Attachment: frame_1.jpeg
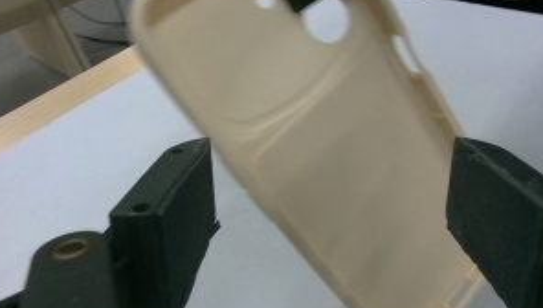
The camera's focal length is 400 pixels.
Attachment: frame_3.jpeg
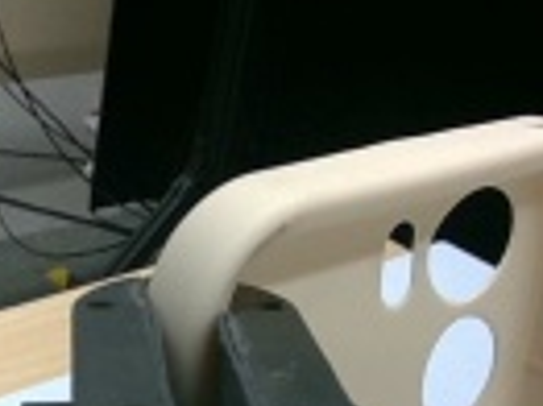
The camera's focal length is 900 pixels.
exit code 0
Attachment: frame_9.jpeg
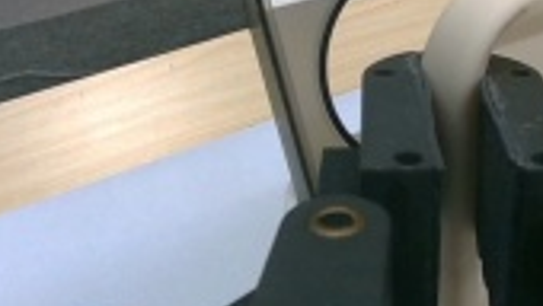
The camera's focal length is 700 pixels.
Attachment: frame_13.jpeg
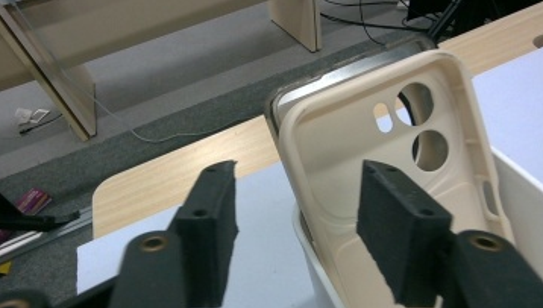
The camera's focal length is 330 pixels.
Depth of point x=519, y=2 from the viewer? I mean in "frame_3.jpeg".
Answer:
about 125.5 centimeters
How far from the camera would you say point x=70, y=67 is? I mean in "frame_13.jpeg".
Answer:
about 136.3 centimeters
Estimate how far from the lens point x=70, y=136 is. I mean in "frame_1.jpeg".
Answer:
about 36.2 centimeters
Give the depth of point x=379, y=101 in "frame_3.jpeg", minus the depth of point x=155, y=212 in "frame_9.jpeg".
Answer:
115.1 centimeters
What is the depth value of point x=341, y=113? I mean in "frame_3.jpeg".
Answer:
about 149.6 centimeters
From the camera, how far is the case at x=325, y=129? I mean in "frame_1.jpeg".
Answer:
about 14.2 centimeters
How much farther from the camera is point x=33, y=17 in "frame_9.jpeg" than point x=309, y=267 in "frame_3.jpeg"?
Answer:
146.8 centimeters
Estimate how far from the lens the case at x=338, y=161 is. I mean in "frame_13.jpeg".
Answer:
about 13.1 centimeters
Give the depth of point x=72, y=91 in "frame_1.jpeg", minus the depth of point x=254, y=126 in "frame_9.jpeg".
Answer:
14.2 centimeters
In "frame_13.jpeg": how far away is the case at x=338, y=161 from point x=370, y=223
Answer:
about 4.3 centimeters
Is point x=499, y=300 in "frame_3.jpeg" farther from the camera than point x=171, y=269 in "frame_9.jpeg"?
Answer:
no
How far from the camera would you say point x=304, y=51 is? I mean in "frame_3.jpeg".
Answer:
about 151.8 centimeters
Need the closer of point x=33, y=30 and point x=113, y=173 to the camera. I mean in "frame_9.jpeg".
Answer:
point x=113, y=173
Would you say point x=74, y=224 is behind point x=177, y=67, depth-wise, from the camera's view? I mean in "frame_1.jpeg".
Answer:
yes
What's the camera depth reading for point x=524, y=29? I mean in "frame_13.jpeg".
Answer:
about 42.1 centimeters
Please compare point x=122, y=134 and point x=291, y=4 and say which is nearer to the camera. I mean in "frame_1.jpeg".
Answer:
point x=291, y=4
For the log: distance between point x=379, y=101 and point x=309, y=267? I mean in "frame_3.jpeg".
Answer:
about 131.7 centimeters
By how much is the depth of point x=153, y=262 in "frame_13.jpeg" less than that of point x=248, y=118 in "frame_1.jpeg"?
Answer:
6.8 centimeters
